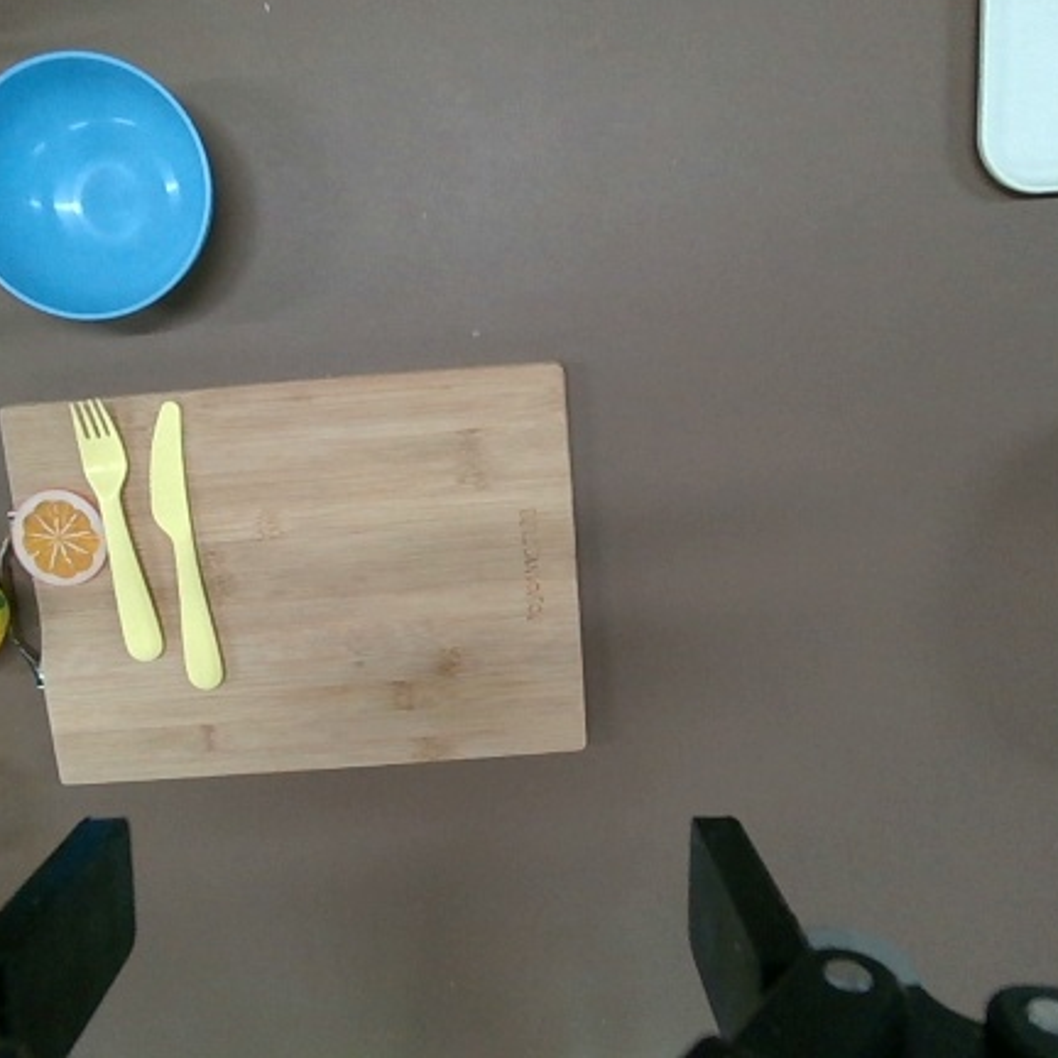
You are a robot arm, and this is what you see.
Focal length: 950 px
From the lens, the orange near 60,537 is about 0.557 m away.
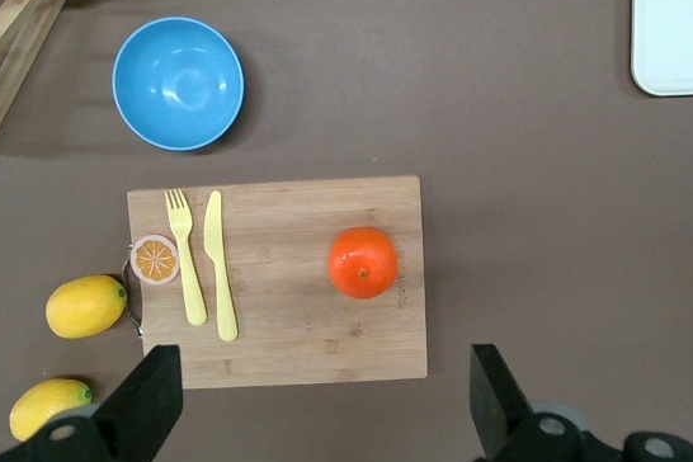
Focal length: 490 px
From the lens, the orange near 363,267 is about 0.496 m away.
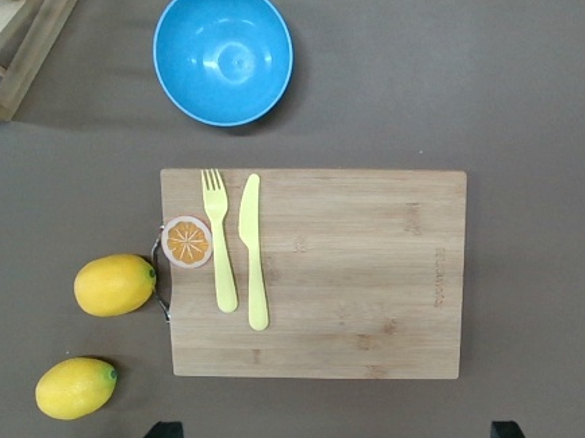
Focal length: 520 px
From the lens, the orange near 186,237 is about 0.565 m away.
